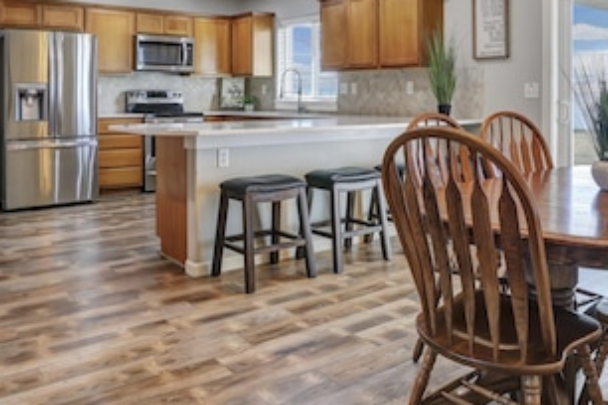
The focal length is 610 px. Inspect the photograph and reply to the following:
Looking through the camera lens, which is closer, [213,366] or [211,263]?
[213,366]

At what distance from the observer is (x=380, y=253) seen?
4.22 meters

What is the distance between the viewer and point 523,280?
1.45 m

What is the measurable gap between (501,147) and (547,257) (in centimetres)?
189

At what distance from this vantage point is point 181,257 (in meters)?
3.81

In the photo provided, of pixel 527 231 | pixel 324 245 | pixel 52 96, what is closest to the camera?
pixel 527 231

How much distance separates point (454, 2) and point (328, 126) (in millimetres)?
1847

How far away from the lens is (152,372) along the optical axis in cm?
247

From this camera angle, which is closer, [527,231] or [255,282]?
[527,231]

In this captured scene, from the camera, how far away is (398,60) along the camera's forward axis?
5.14m

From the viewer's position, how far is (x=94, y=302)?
326cm

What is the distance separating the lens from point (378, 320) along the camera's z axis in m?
2.98

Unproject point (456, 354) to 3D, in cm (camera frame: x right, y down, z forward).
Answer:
(39, 38, 160)

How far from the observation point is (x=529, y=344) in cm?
159

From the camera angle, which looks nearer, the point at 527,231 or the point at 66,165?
the point at 527,231

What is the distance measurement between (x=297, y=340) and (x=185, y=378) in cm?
54

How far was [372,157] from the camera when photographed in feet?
14.9

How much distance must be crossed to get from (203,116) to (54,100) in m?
1.90

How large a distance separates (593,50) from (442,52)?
1.12 meters

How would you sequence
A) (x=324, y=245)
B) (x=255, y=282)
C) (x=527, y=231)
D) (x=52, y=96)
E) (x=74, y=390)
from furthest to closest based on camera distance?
(x=52, y=96) → (x=324, y=245) → (x=255, y=282) → (x=74, y=390) → (x=527, y=231)

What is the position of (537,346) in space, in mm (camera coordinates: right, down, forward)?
(589, 355, 1574)

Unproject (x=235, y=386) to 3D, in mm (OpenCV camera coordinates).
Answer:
(-247, 661, 2346)

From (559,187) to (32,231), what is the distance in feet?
13.4
